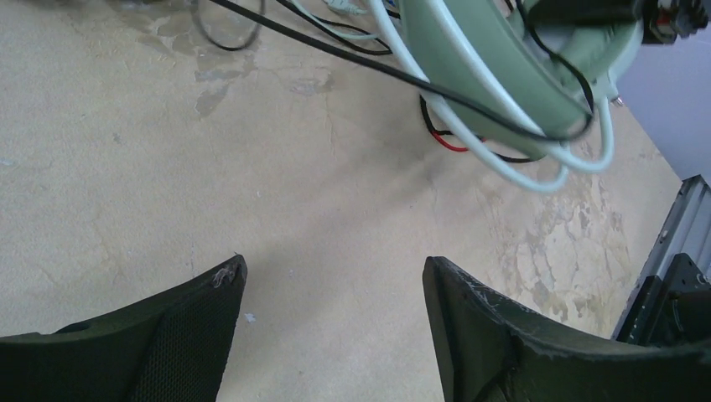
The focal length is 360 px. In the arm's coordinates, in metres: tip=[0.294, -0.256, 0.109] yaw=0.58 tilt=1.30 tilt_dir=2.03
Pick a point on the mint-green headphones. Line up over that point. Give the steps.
Mint-green headphones: pixel (503, 67)
Spot straight below the gripper: (285, 303)
Offset right in the picture ≈ 0.072 m
Offset up in the picture ≈ 0.104 m
Picture right, in the arm's axes = (cos(yaw), sin(yaw)) = (cos(0.58), sin(0.58)) = (0.836, 0.548)
Picture up, in the arm's axes = (-sin(yaw), cos(yaw)) = (-0.548, 0.836)
Move = offset right × picture right + offset up × picture up = 0.072 × (0.836, 0.548) + 0.104 × (-0.548, 0.836) = (0.003, 0.126) m
Goal = tip + move = (0.294, -0.256) + (0.003, 0.126) = (0.297, -0.130) m
Length of the move = √(0.003² + 0.126²) = 0.126 m
Already lined up (within 0.02 m)? 0.126 ≥ 0.02, so no
